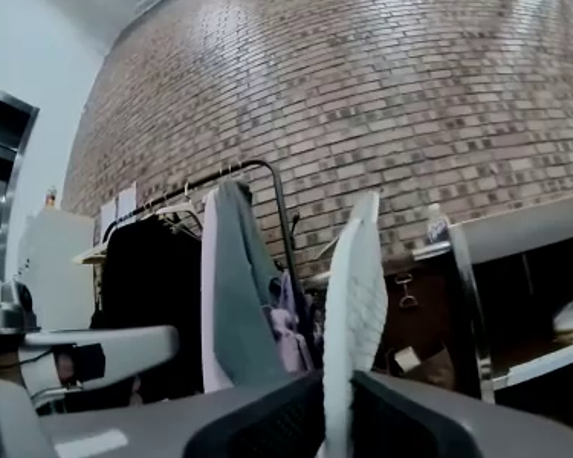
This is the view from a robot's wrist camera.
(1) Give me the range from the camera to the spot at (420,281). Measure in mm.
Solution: 361 millimetres
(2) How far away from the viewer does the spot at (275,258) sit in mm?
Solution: 959 millimetres
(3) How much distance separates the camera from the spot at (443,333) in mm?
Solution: 326 millimetres
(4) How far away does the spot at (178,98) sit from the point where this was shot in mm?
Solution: 1504 millimetres
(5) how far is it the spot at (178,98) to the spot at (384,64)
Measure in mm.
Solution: 1327 millimetres
